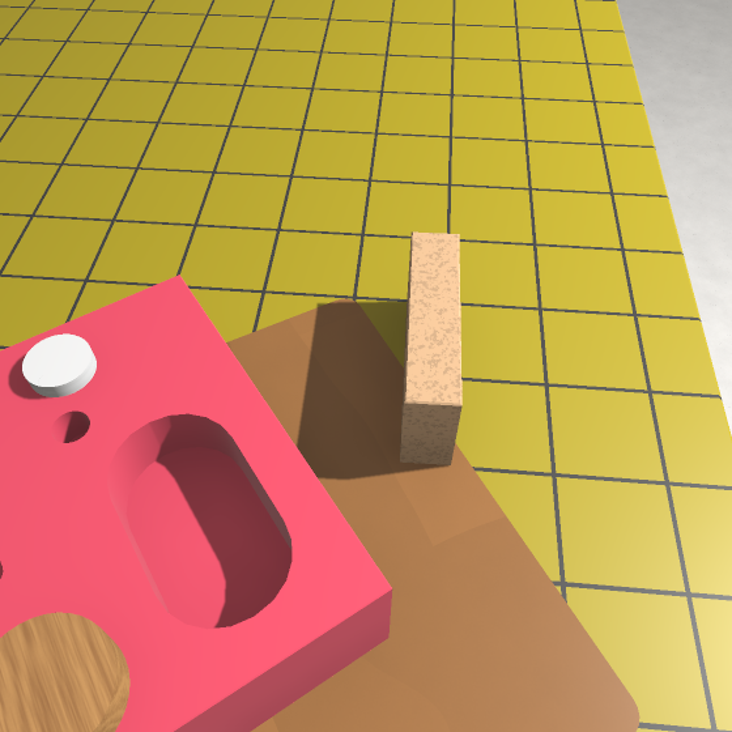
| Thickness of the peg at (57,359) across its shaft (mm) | 28mm |
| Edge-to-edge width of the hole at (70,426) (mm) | 15mm |
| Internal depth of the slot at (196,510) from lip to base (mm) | 26mm |
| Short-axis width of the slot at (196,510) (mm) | 50mm |
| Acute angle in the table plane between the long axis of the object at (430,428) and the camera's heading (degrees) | 4° |
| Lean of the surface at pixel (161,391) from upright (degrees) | 90° |
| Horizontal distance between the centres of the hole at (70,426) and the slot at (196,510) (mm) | 67mm |
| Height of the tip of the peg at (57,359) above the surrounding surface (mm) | 7mm |
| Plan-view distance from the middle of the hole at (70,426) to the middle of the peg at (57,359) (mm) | 30mm |
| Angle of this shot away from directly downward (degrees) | 37° |
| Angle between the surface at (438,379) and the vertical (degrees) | 90° |
